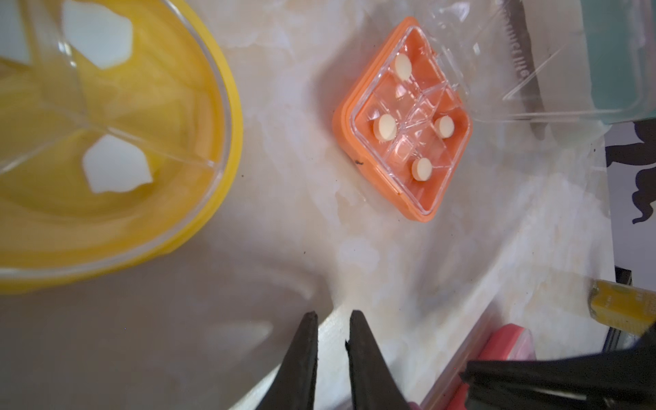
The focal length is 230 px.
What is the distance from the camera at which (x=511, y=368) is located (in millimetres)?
113

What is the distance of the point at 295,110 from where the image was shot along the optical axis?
0.304 ft

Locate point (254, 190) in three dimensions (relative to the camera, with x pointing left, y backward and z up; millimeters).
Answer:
(28, -86, 3)

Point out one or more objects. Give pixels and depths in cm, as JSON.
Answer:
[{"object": "yellow round translucent pillbox", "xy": [106, 141], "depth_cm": 6.0}]

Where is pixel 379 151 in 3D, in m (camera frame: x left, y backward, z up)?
(-0.022, -0.102, 0.020)

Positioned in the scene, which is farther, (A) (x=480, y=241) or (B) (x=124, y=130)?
(A) (x=480, y=241)

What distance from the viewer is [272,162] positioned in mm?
89

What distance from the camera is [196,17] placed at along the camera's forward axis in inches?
2.61

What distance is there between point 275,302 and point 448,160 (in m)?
0.11

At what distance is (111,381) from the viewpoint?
67mm

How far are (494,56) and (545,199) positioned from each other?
146mm

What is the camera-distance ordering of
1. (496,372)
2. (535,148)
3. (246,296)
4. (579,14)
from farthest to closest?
(535,148), (579,14), (496,372), (246,296)

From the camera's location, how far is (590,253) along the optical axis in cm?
30.8

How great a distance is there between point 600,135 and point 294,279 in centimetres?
26.8

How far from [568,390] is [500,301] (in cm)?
9.0

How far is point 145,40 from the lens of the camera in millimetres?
62

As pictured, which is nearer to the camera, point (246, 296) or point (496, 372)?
point (246, 296)

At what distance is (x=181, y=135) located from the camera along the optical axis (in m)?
0.07
